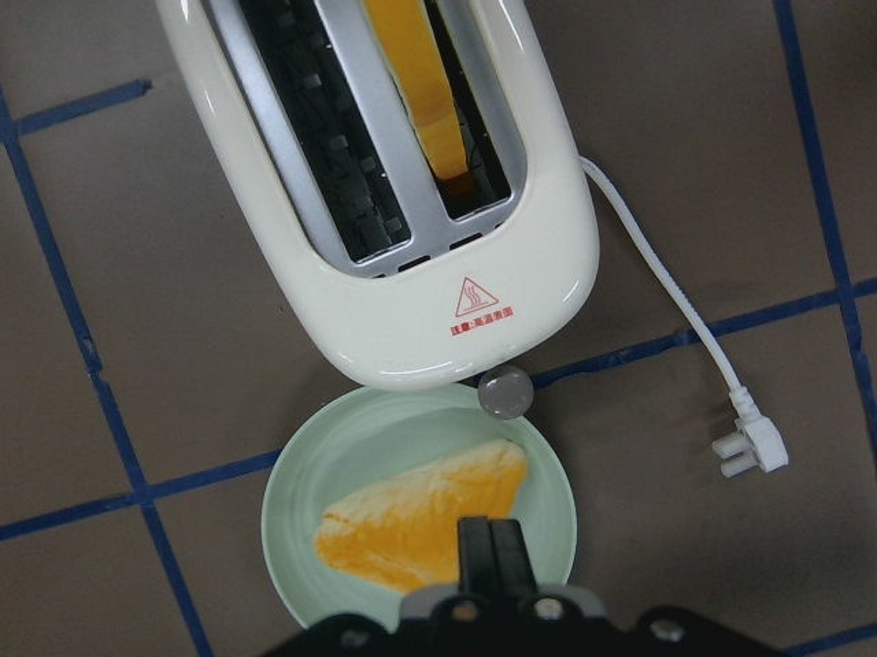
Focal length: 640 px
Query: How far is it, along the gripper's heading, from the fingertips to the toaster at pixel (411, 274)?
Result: 93 mm or so.
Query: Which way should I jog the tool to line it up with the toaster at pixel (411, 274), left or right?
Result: Left, judging by the image.
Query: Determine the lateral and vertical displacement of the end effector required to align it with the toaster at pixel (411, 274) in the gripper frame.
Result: The gripper should go 23 mm to the left and 69 mm up.
